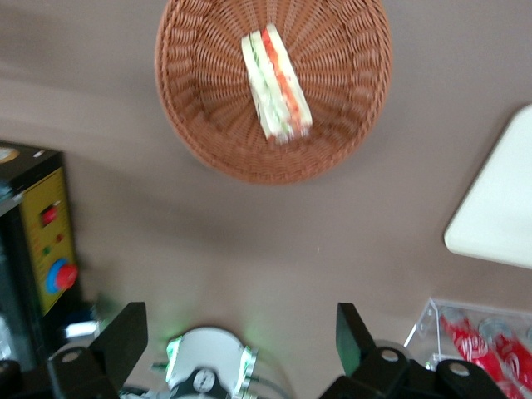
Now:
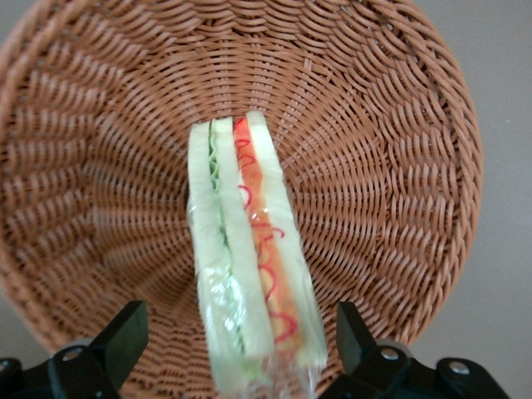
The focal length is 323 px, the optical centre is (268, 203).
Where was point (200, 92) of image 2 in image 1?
[241, 20]
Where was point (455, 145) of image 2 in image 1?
[373, 19]
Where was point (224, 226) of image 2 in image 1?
[264, 80]
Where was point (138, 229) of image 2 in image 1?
[225, 99]
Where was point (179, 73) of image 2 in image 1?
[229, 12]
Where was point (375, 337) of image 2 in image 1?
[350, 132]
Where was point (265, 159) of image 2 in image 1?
[278, 47]
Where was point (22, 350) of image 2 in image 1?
[181, 174]
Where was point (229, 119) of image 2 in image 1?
[258, 31]
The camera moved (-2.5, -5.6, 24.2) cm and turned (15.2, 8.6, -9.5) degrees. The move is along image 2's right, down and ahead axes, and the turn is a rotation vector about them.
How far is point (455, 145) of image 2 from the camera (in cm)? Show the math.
Same point in image 1: (373, 19)
Lens distortion: small
Without the rotation = (373, 19) rotated by (-15.2, -8.6, 9.5) degrees = (332, 137)
Disparity in x = 332 − 455 = -123 px
Pixels from centre = 332 − 268 = 64 px
Depth = (focal length × move right − pixels from centre × move ahead) / disparity = (323 × (-2.5) − 64 × 24.2) / (-123) = (-807.5 − 1548.8) / (-123) = -2356.3 / (-123) = 19.2 cm
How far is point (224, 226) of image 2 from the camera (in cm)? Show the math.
Same point in image 1: (264, 80)
Lens distortion: small
Without the rotation = (264, 80) rotated by (-15.2, -8.6, 9.5) degrees = (229, 167)
Disparity in y = 167 − 226 = -59 px
Pixels from centre = 167 − 203 = -36 px
Depth = (focal length × move down − pixels from centre × move ahead) / disparity = (323 × (-5.6) − (-36) × 24.2) / (-59) = (-1808.8 − (-871.2)) / (-59) = -937.6 / (-59) = 15.9 cm
